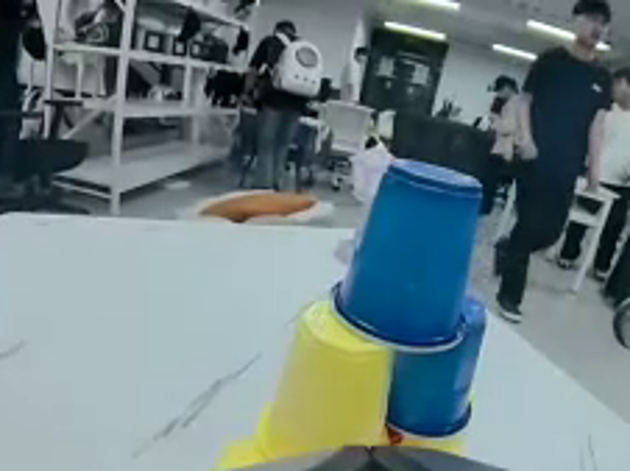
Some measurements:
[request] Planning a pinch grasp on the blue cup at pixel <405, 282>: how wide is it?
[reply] roughly 0.053 metres
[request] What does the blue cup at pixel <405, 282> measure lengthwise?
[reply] roughly 0.080 metres
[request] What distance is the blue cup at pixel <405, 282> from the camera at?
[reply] roughly 0.185 metres
